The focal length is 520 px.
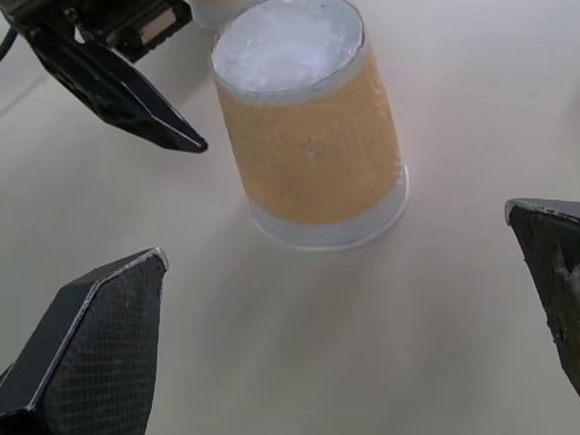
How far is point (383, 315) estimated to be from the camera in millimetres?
200

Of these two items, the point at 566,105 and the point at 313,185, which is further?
the point at 566,105

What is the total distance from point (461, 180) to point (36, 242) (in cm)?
19.5

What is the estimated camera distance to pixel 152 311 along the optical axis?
94 millimetres

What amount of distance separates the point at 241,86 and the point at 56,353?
4.53 inches

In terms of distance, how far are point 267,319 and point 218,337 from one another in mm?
20

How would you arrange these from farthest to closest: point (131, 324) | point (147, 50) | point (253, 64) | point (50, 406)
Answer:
point (147, 50), point (253, 64), point (131, 324), point (50, 406)

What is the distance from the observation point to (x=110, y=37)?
0.200 metres

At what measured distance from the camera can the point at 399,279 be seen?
0.207m

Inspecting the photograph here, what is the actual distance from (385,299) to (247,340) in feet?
0.181

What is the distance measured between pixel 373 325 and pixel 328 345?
19 mm

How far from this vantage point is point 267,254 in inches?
8.64

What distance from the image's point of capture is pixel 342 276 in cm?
21.0

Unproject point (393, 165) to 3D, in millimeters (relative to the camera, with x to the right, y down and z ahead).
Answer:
(41, -21, 209)

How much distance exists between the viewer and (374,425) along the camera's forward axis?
17.8 centimetres

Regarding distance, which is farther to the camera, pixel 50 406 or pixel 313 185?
pixel 313 185

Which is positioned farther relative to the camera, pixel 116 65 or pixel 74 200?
pixel 74 200

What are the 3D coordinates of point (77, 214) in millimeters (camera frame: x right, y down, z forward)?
(-100, -1, 245)

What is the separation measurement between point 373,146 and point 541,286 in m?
0.107

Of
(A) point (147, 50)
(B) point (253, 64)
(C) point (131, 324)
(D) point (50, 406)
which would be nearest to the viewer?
(D) point (50, 406)

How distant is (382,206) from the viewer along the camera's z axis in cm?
21.6

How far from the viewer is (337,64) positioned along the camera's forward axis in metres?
0.161

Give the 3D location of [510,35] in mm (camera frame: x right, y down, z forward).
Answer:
(118, -98, 277)
